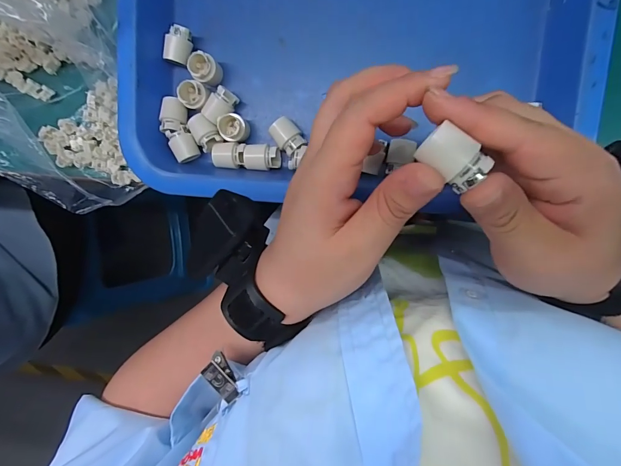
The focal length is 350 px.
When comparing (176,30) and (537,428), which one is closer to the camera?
(537,428)

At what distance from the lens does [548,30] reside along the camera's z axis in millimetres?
255

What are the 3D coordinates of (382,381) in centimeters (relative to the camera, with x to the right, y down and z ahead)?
(3.2, 6.7, 15.9)

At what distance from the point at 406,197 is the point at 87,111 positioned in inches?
11.73

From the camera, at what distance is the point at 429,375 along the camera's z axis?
0.16m

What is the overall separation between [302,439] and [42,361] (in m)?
1.35

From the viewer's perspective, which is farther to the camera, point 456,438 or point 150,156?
point 150,156

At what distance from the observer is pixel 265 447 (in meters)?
0.16

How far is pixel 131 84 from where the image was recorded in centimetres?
27.2

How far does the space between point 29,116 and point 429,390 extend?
0.38m

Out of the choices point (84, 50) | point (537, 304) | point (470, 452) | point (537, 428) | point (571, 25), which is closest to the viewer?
point (537, 428)

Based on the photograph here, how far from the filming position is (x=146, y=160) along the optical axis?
0.912 feet

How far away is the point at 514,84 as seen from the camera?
0.885ft

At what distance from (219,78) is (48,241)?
418mm

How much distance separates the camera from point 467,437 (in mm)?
153

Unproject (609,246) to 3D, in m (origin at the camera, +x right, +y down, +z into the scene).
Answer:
(0.133, 0.006, 0.156)

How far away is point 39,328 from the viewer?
1.756 ft

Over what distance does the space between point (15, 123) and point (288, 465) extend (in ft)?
1.14

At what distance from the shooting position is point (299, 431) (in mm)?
154

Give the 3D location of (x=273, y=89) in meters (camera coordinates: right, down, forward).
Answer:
(-0.030, -0.118, 0.289)

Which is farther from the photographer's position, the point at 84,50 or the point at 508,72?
the point at 84,50

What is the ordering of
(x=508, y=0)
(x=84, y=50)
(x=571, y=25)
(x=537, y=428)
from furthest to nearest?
1. (x=84, y=50)
2. (x=508, y=0)
3. (x=571, y=25)
4. (x=537, y=428)

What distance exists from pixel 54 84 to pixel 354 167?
31.4 centimetres
